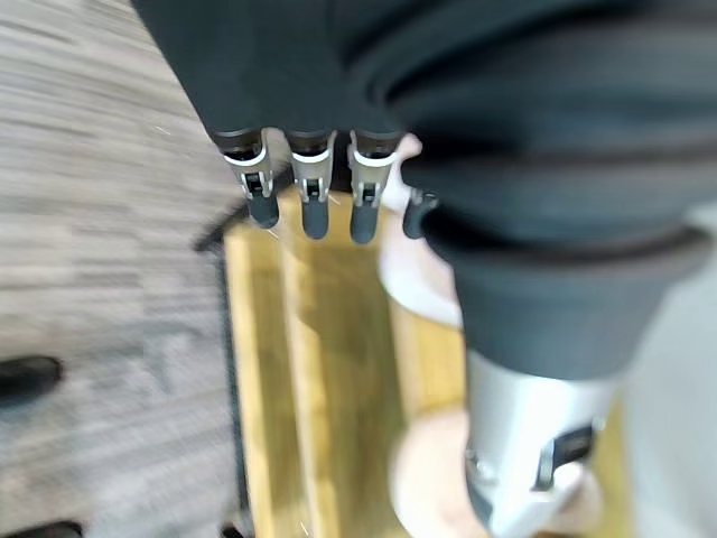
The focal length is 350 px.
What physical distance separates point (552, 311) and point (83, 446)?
66.3cm

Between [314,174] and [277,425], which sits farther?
[277,425]

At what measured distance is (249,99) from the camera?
0.072 metres

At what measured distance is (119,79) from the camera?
577 mm

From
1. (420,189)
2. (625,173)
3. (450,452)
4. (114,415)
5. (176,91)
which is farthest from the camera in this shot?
(176,91)

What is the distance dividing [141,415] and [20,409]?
145mm

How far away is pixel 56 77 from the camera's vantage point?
1.716 feet

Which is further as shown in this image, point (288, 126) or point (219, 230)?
point (219, 230)

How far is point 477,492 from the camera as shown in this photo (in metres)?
0.090

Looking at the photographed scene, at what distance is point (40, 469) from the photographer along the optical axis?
1.535 feet

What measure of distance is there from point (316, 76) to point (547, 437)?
73 millimetres

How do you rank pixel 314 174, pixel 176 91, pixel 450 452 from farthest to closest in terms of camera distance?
1. pixel 176 91
2. pixel 450 452
3. pixel 314 174

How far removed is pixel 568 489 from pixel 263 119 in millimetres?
109

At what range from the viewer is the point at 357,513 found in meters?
0.457

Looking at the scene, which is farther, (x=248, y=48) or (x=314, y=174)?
(x=314, y=174)

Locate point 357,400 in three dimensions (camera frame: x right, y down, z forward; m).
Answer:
(-0.011, 0.150, 0.472)

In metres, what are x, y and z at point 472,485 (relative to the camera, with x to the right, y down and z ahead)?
(0.027, 0.051, 0.091)

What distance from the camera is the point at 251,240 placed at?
0.586 metres

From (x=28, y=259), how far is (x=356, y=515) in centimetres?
56.8

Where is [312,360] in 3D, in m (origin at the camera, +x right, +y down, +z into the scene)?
(-0.068, 0.088, 0.435)

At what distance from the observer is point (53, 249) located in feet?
1.647

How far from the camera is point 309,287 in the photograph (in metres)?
0.442

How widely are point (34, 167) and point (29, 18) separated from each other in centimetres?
23.5
